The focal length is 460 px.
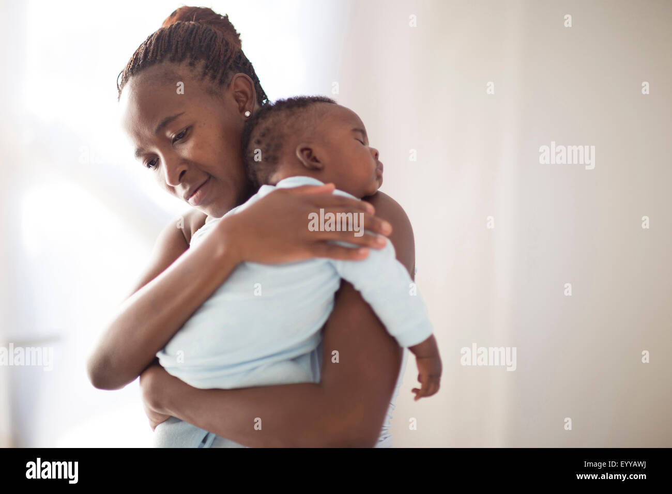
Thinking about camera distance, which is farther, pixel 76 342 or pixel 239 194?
pixel 76 342

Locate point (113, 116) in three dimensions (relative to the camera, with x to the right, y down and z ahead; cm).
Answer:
(-82, -48, 171)

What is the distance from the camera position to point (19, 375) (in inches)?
68.2

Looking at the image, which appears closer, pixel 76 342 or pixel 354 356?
pixel 354 356

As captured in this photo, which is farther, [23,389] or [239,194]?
[23,389]

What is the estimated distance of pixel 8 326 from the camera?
5.58 ft

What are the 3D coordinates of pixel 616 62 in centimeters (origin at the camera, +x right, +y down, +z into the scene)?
(100, -66, 165)

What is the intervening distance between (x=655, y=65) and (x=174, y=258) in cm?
175

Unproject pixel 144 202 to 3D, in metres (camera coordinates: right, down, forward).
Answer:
(-0.70, -0.16, 1.71)

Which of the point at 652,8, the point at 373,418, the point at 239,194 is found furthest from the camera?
the point at 652,8

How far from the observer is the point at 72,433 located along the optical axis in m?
1.74

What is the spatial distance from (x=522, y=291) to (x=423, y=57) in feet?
3.11

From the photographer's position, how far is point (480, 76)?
1717mm

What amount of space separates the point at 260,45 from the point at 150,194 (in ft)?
2.26

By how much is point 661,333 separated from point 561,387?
0.39 m

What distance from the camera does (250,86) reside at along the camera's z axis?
2.83ft

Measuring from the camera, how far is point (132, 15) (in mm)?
1693

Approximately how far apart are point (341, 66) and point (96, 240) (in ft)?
3.69

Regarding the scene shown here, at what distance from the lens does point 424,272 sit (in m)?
1.81

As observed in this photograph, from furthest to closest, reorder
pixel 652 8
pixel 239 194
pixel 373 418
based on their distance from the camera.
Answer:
pixel 652 8 > pixel 239 194 > pixel 373 418

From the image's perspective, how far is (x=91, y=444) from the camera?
1755 millimetres

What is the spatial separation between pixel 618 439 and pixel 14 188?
7.77ft

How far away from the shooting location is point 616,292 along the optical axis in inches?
65.3
